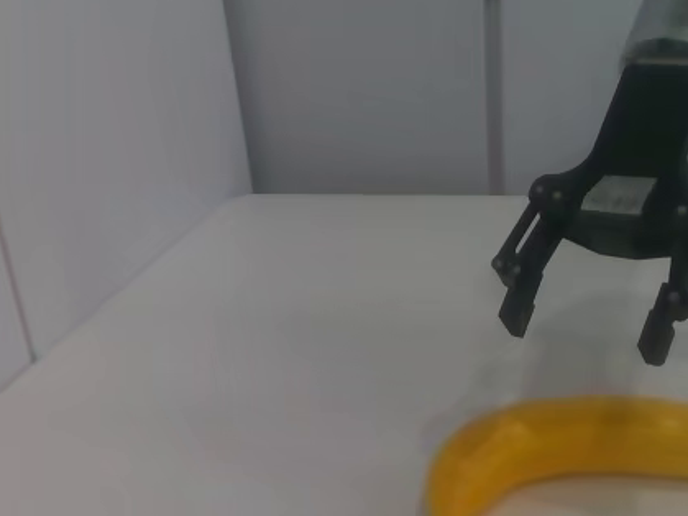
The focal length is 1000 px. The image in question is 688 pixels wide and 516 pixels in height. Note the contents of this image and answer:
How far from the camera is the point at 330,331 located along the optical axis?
65.7cm

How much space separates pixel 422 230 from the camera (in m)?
0.804

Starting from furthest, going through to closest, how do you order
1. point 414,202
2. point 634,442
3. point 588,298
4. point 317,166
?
1. point 317,166
2. point 414,202
3. point 588,298
4. point 634,442

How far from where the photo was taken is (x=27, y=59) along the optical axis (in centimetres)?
67.2

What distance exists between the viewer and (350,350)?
2.058 ft

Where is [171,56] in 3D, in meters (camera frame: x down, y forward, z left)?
(-0.169, 0.857, 0.144)

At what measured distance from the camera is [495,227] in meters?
0.794

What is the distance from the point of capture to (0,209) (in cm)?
64.9

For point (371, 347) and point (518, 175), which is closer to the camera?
point (371, 347)

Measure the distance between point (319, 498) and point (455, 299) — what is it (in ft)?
0.740

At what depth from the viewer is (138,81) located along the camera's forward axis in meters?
0.807

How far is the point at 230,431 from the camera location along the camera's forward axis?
558 millimetres

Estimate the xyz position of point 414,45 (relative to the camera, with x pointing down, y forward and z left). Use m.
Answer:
(-0.195, 0.916, -0.065)

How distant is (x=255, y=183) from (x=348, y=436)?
0.527 m

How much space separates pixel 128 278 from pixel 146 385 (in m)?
0.193

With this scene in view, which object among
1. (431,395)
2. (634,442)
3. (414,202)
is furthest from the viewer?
(414,202)

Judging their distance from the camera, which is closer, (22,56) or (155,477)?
(155,477)

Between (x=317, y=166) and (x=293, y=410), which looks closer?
(x=293, y=410)

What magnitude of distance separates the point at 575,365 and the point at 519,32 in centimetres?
39.8

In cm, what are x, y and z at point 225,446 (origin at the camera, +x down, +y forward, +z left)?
(10.2, 54.4, 6.3)

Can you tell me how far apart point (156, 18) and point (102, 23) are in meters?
0.085

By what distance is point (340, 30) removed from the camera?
3.062 feet

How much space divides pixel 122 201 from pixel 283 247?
128mm
